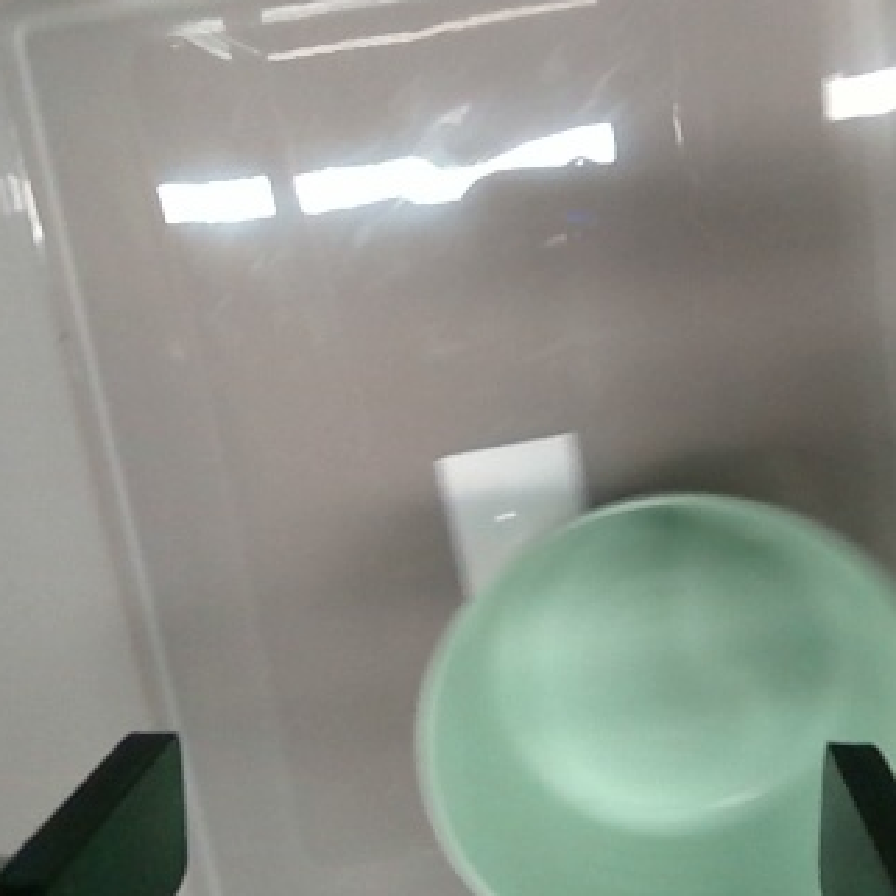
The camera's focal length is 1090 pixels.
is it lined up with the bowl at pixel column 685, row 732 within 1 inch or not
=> no
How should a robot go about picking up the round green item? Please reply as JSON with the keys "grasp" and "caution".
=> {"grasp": "Pinch the rim with one finger inside and one outside, then lift straight up.", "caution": "Keep it level and avoid dragging the white item next to it."}
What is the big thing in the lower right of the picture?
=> It is a pale green bowl.
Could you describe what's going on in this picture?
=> A round, pale green bowl sits at the lower right, partly covering a flat white rectangular item on a greyish, glossy surface. Bright reflections of light streak across the upper part, and dark gripper fingers poke in at the two bottom corners. The picture looks a little blurry.
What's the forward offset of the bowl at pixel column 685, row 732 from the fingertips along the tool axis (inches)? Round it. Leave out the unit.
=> 5
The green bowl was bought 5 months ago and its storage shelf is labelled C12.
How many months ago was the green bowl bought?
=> The green bowl was bought 5 months ago.
